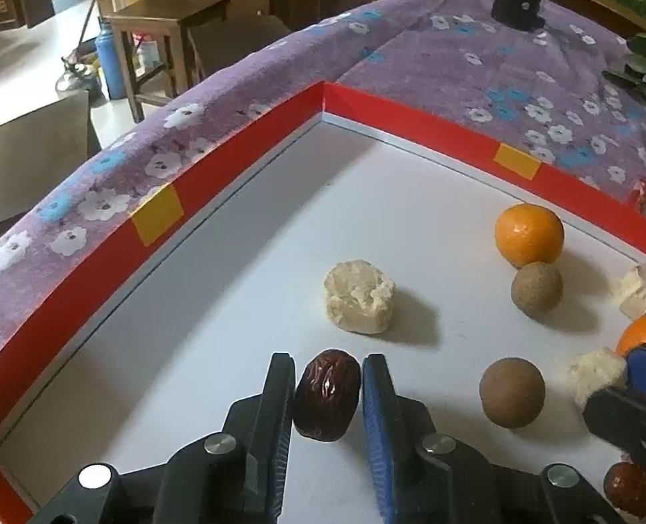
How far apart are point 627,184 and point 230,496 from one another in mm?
321

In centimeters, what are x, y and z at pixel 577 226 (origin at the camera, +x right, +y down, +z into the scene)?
(14.5, -2.1, 20.1)

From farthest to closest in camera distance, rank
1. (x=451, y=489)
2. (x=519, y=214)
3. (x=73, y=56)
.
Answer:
(x=73, y=56) > (x=519, y=214) > (x=451, y=489)

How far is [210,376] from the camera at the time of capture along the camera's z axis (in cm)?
13.8

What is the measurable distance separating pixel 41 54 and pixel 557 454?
2.961m

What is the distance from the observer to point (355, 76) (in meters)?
0.291

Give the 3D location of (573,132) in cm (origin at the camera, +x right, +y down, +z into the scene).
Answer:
(20.1, -10.6, 27.5)

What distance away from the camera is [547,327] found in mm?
157

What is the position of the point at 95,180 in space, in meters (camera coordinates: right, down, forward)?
(-0.123, -0.044, 0.195)

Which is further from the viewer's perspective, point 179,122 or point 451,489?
point 179,122

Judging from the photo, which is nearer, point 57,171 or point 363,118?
point 363,118

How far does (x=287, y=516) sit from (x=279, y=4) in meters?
1.552

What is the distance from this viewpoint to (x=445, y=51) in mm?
335

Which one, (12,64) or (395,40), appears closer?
(395,40)

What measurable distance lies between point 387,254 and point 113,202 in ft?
0.462

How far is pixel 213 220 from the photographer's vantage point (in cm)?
18.5

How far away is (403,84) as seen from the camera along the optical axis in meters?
0.289

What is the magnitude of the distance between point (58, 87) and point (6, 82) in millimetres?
821

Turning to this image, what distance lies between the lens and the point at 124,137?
224 mm

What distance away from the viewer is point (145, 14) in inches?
42.64

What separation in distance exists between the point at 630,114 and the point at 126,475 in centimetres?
48.2

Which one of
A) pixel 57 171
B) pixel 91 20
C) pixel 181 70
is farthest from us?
pixel 91 20

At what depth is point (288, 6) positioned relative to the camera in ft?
4.240
